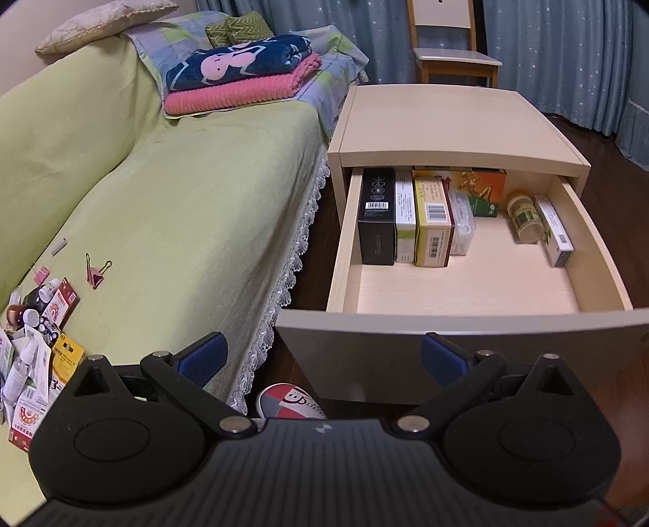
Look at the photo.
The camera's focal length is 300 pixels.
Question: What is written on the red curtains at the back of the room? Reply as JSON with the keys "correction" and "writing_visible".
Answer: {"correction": "The curtains are blue, not red.", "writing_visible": false}

Question: I need to know if the drawer at (458, 280) is closer than 10 centimeters to the camera.
Answer: no

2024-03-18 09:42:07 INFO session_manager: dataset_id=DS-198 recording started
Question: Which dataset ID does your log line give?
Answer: The log line gives the dataset ID DS-198.

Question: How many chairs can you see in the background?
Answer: One chair

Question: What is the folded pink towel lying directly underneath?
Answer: A dark blue folded cloth

